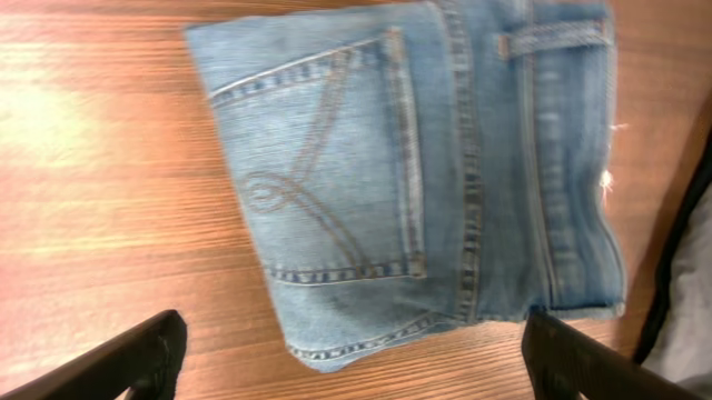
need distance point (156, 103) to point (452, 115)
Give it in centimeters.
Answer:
18 cm
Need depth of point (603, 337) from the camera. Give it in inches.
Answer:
16 in
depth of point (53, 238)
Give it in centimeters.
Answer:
22 cm
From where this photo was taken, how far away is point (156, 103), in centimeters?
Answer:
21 cm
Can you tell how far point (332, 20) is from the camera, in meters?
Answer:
0.22 m
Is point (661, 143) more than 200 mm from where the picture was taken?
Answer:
Yes
